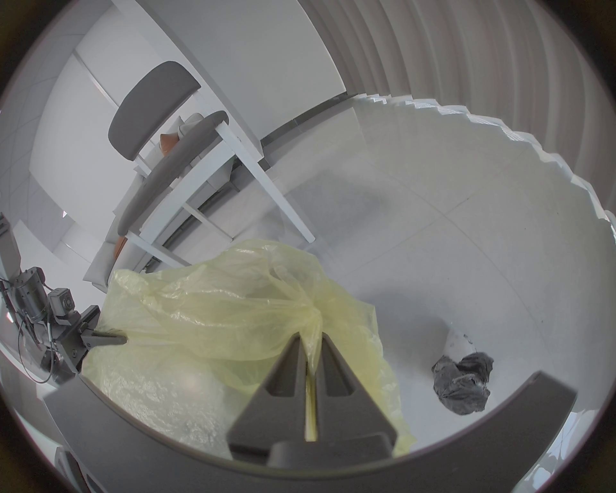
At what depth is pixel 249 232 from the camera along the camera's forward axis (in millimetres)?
792

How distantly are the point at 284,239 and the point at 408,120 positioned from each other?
37.02 inches

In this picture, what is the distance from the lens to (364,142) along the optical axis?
2.477 ft

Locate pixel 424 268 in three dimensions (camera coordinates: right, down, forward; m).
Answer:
(0.275, 0.051, 0.341)

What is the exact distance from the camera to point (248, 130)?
1273 millimetres

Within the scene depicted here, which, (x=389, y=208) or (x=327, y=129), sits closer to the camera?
(x=389, y=208)

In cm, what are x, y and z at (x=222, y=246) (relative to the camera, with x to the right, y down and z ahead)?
(-47.3, -0.2, 86.6)

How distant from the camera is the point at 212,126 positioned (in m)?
0.24

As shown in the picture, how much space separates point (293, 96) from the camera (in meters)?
1.31

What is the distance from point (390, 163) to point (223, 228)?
967mm

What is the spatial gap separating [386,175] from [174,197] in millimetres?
660

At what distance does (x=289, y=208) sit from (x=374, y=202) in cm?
28.5

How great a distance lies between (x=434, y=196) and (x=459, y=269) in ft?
0.79

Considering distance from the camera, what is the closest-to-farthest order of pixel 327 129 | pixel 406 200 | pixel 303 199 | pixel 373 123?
1. pixel 406 200
2. pixel 303 199
3. pixel 373 123
4. pixel 327 129

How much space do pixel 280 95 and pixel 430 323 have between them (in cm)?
199.8

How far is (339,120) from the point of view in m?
1.11

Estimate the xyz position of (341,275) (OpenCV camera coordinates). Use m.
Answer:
(0.090, 0.077, 0.443)

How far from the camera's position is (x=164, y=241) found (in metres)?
1.22

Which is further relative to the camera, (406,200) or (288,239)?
(288,239)

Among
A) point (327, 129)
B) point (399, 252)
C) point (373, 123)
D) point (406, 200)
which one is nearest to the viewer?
point (399, 252)

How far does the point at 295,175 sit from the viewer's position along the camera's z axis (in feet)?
2.90

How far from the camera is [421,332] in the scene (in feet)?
0.92

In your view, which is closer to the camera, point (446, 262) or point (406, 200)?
point (446, 262)
